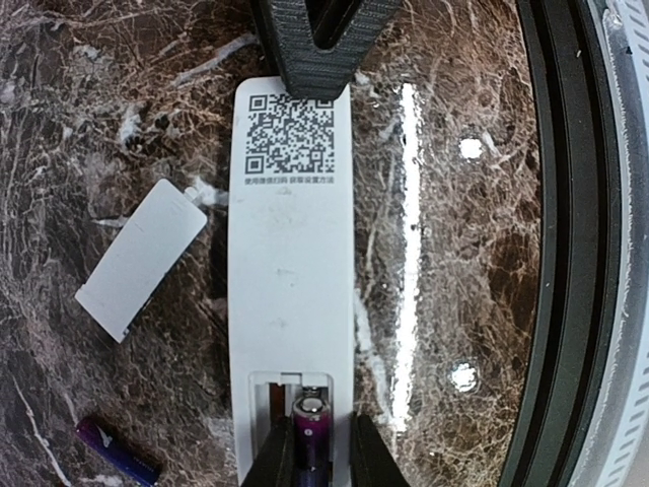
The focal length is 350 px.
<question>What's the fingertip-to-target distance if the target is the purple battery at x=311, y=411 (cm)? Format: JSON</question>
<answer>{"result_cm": 1.1}</answer>
